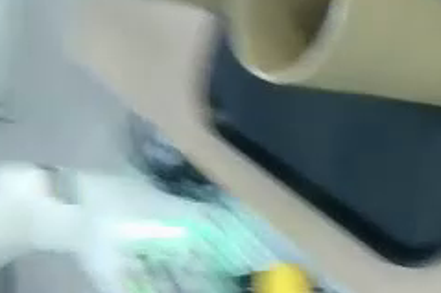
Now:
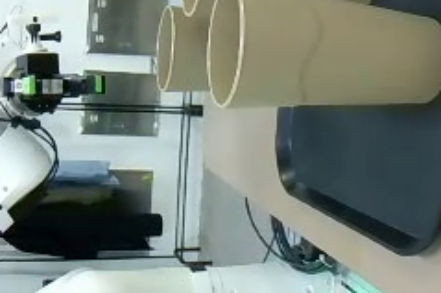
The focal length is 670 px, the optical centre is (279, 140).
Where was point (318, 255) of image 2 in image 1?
[187, 178]
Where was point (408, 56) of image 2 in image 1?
out of view
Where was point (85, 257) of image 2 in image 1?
out of view
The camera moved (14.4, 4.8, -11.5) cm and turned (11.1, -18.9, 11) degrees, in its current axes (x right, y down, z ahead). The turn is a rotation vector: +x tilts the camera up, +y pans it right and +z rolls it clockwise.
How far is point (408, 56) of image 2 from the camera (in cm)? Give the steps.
Match in image 1: out of view, so can't triangulate
Depth by eye ≈ 45.1 cm
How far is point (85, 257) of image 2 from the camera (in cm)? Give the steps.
Match in image 1: out of view, so can't triangulate
Depth by eye ≈ 418.5 cm
